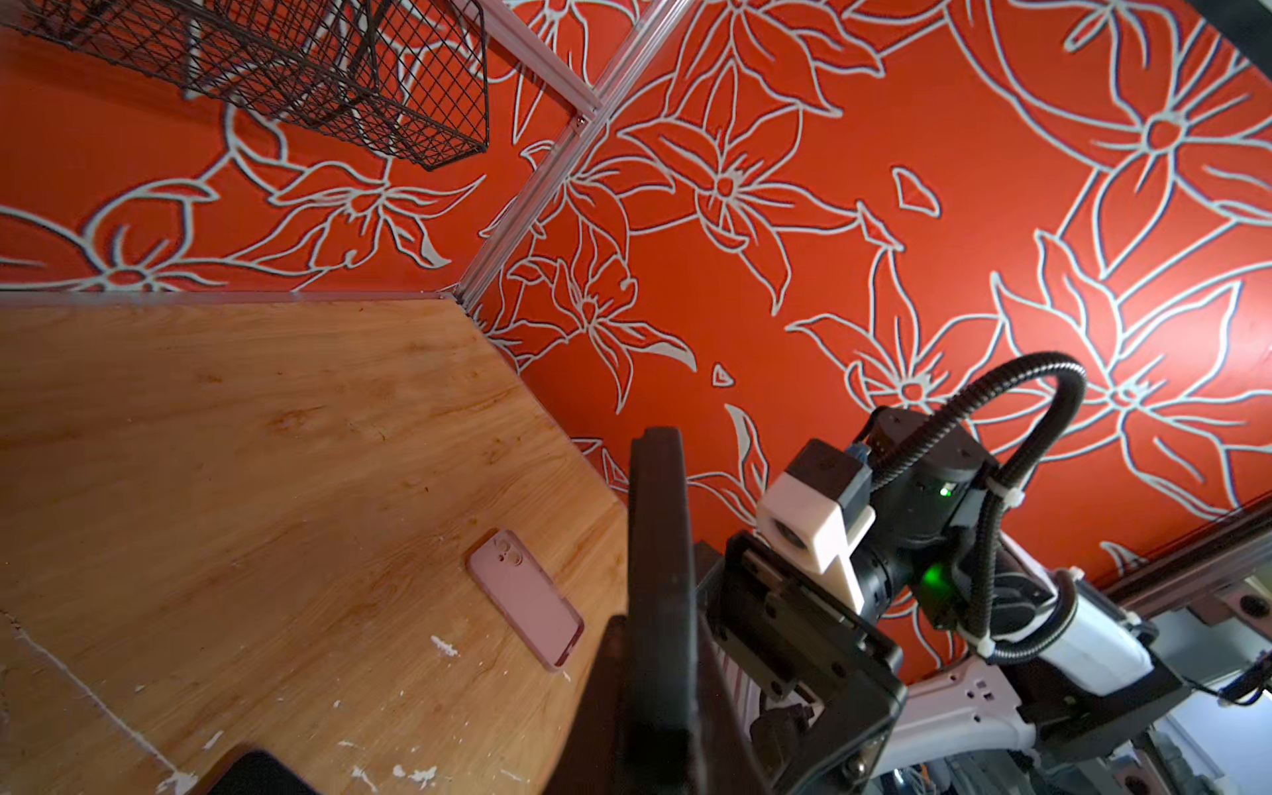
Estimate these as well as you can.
the pink phone case major axis length: 0.158 m
estimated width of the pink phone case: 0.073 m
lens-to-pink phone case distance: 0.506 m
